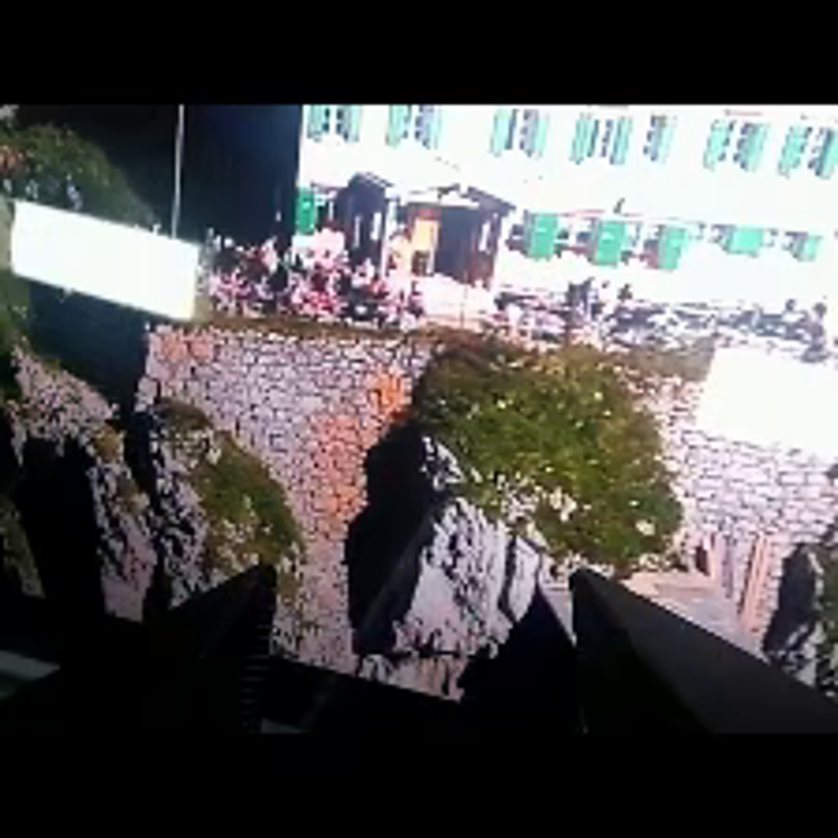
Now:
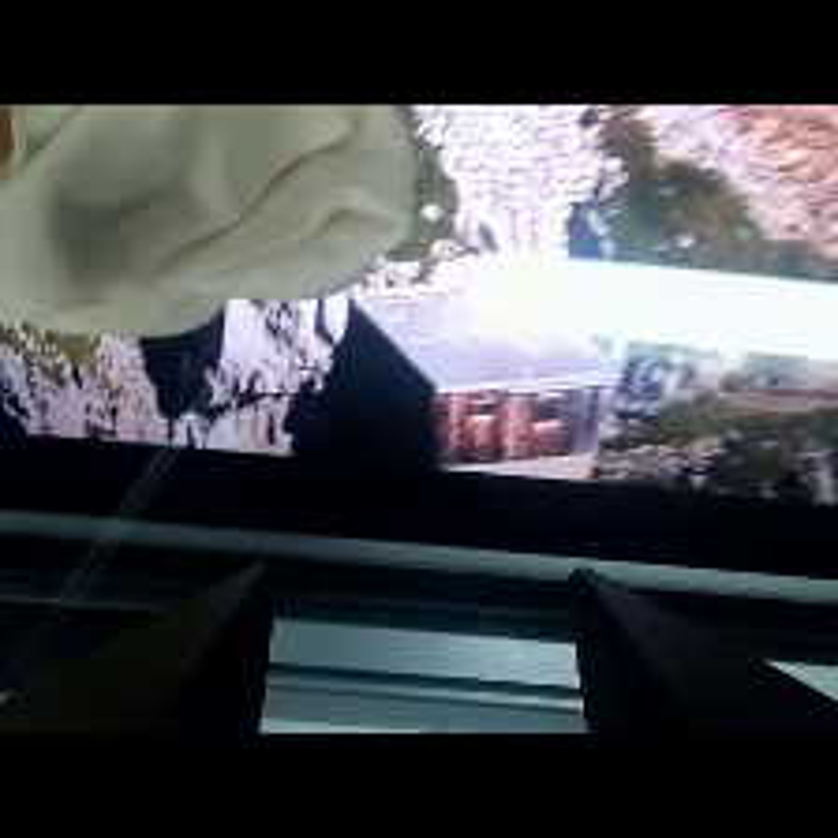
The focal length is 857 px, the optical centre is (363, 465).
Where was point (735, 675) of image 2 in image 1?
on the gripper
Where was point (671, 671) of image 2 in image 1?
on the gripper
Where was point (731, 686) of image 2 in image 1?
on the gripper
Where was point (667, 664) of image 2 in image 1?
on the gripper
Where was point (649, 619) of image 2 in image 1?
on the gripper
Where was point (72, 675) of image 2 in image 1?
on the gripper
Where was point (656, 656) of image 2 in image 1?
on the gripper
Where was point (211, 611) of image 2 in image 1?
on the gripper
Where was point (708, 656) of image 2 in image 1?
on the gripper
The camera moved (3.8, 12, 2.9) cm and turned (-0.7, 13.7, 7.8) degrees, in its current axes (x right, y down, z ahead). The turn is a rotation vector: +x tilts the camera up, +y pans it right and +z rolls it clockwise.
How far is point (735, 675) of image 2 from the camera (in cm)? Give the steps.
Match in image 1: it moves with the camera, so can't triangulate
Estimated depth ≈ 11.7 cm
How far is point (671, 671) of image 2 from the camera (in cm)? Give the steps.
Match in image 1: it moves with the camera, so can't triangulate
Estimated depth ≈ 12.4 cm
